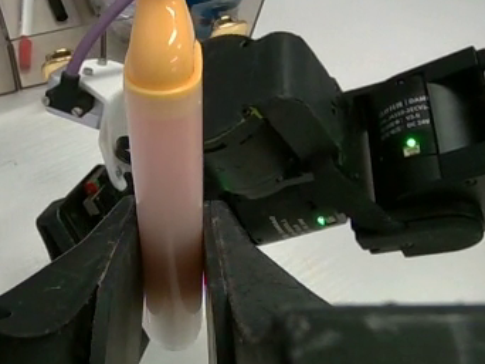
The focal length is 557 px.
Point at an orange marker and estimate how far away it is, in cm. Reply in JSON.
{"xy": [165, 84], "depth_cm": 9.5}
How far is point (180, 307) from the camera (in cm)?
12.3
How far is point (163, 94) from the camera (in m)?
0.096
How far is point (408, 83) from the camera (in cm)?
26.3
